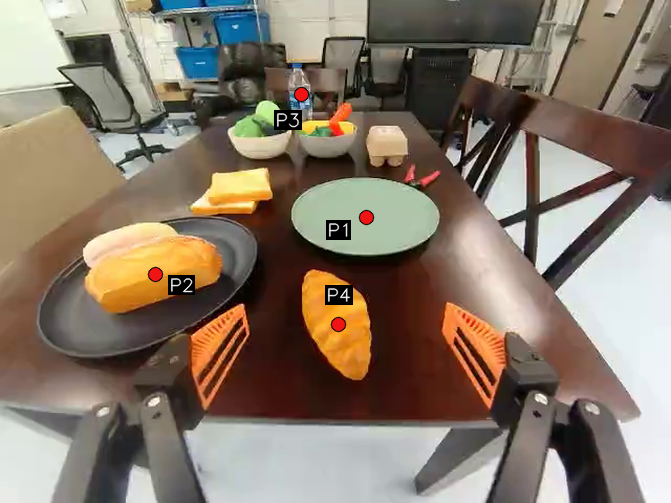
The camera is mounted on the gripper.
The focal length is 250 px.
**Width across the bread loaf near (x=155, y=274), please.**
~0.070 m.

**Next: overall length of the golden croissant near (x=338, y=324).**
~0.097 m.

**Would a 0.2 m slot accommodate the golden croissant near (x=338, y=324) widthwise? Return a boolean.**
True

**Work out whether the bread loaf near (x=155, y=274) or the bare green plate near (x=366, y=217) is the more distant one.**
The bare green plate.

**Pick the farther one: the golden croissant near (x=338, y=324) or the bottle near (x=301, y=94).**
The bottle.

